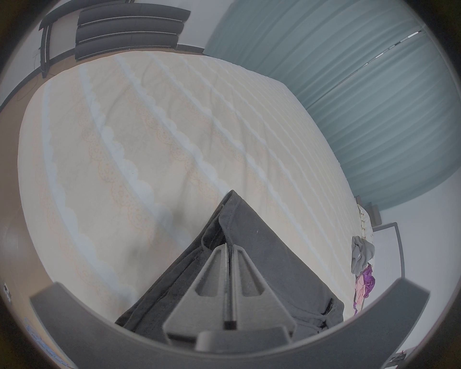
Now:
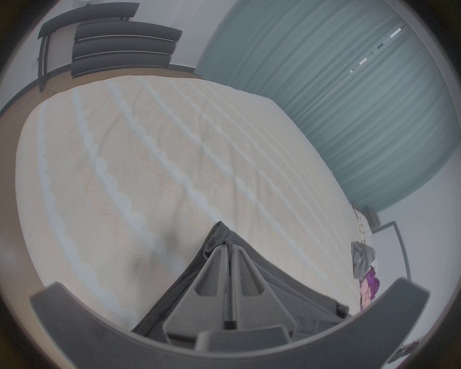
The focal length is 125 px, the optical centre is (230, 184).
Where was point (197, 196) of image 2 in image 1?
[207, 168]
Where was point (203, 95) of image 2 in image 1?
[214, 72]
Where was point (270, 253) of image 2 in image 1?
[277, 234]
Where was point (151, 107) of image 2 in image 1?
[161, 79]
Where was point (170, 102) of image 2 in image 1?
[180, 76]
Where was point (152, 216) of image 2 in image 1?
[159, 186]
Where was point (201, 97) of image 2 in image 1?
[212, 74]
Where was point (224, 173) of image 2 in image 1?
[235, 149]
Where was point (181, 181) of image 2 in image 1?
[191, 152]
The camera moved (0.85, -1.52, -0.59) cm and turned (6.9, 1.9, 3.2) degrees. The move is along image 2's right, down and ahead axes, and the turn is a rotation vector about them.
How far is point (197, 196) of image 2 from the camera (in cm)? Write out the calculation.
In image 1: (207, 168)
Lens distortion: small
Without the rotation = (207, 168) rotated by (-6.9, -1.9, -3.2) degrees = (202, 184)
Disparity in y = 184 − 196 = -12 px
Pixels from centre = 184 − 184 = 0 px
Depth = (focal length × move down − pixels from centre × move ahead) ÷ disparity = (125 × (-1.52) − 0 × (-0.59)) ÷ (-12) = (-190 − 0) ÷ (-12) = -190 ÷ (-12) = 15.8 cm
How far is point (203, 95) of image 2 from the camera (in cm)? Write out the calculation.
In image 1: (214, 72)
Lens distortion: too large to triangulate
Depth ≈ 31.3 cm
